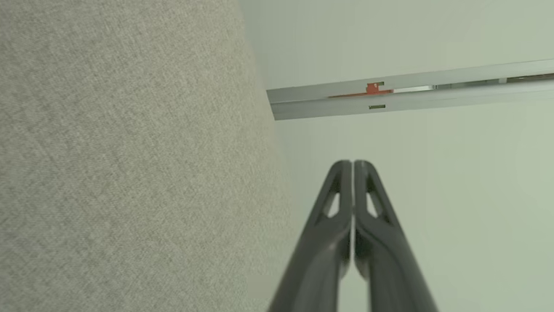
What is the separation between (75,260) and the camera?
0.176 m

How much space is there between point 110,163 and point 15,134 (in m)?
0.047

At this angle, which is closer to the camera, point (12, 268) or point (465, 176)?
point (12, 268)

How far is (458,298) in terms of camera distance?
38.80 inches

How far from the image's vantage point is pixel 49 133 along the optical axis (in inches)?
6.61

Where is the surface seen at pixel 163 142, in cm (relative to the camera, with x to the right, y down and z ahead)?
(-6.9, -0.8, 23.5)

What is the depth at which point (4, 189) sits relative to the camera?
0.497 ft

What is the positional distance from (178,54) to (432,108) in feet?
1.938

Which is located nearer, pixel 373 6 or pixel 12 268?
pixel 12 268

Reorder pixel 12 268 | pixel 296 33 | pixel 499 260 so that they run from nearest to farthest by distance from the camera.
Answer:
pixel 12 268 < pixel 296 33 < pixel 499 260

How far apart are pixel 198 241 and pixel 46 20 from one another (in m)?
0.159

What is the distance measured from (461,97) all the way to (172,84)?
615 mm

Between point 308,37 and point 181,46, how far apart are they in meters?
0.468

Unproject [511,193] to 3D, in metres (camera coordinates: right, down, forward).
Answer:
(0.557, 0.091, 0.757)

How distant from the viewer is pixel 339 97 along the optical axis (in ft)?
2.411

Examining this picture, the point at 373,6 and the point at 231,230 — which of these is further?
the point at 373,6

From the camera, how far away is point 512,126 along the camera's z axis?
0.673 meters

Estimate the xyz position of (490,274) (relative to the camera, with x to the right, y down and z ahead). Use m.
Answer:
(0.599, 0.337, 0.907)

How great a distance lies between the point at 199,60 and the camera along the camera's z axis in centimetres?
28.2

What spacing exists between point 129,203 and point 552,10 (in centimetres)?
71.7

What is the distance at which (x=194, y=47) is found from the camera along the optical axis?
0.276 m

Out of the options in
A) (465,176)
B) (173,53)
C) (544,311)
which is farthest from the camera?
(544,311)

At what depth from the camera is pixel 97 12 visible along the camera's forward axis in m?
0.196
